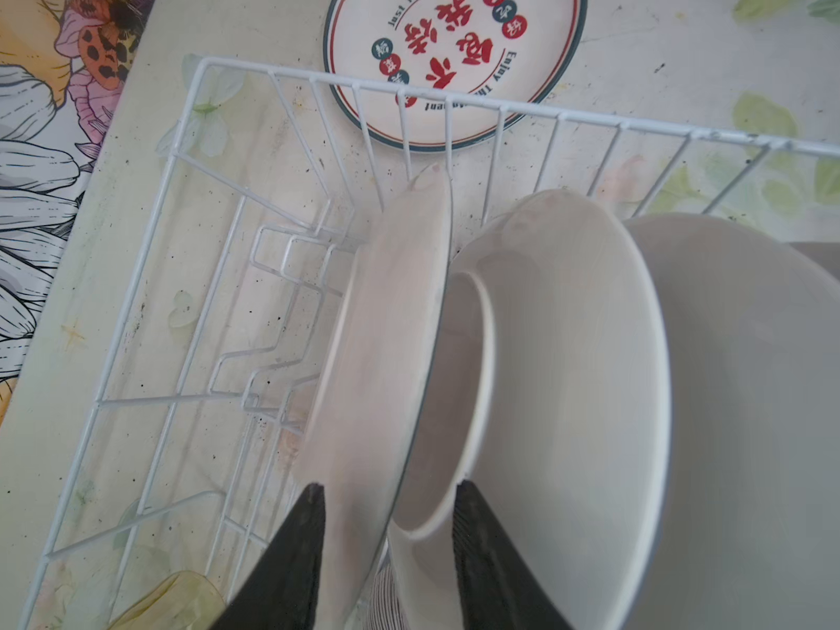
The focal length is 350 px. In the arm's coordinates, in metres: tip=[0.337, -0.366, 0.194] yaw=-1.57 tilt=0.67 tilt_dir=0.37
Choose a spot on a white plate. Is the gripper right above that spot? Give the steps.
White plate: at (747, 335)
Where the gripper would land: (387, 508)
Offset right in the picture ≈ 0.093 m
Offset up in the picture ≈ 0.041 m
Picture right, in the arm's axes = (cos(yaw), sin(yaw)) = (cos(-1.57), sin(-1.57)) = (0.001, -1.000)
Picture up, in the arm's axes = (-sin(yaw), cos(yaw)) = (1.000, 0.001)
Move = offset right × picture right + offset up × picture up = 0.093 × (0.001, -1.000) + 0.041 × (1.000, 0.001) = (0.041, -0.093) m
New position = tip + move = (0.337, -0.366) + (0.041, -0.093) = (0.378, -0.459) m
Distance to move = √(0.041² + (-0.093)²) = 0.102 m
Lined up (within 0.02 m)? 0.102 ≥ 0.02, so no
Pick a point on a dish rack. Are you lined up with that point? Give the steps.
Dish rack: at (285, 250)
Where the gripper would land: (387, 508)
Offset right in the picture ≈ -0.138 m
Offset up in the picture ≈ 0.126 m
Picture right, in the arm's axes = (cos(yaw), sin(yaw)) = (cos(-1.57), sin(-1.57)) = (0.001, -1.000)
Picture up, in the arm's axes = (-sin(yaw), cos(yaw)) = (1.000, 0.001)
Move = offset right × picture right + offset up × picture up = -0.138 × (0.001, -1.000) + 0.126 × (1.000, 0.001) = (0.126, 0.138) m
New position = tip + move = (0.337, -0.366) + (0.126, 0.138) = (0.463, -0.228) m
Distance to move = √(0.126² + 0.138²) = 0.187 m
Lined up (within 0.02 m)? 0.187 ≥ 0.02, so no
